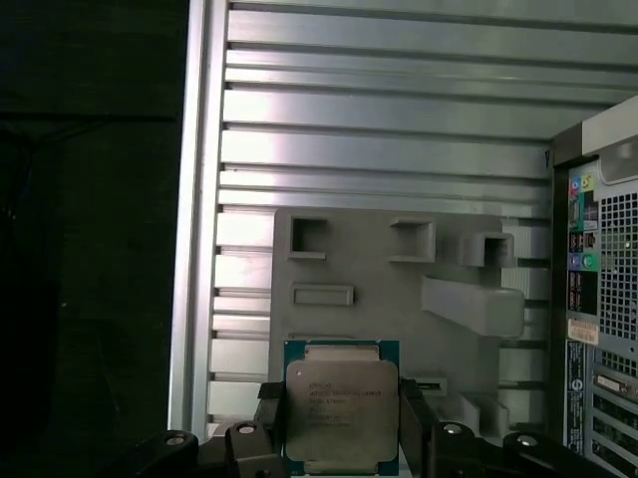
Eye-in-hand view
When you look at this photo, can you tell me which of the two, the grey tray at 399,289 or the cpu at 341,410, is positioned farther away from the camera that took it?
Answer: grey tray
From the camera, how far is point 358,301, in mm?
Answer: 373
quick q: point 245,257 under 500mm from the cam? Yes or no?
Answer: Yes
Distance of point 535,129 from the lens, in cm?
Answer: 38.8
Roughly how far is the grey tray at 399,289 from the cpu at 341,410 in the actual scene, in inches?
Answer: 9.3
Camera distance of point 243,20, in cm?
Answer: 38.4
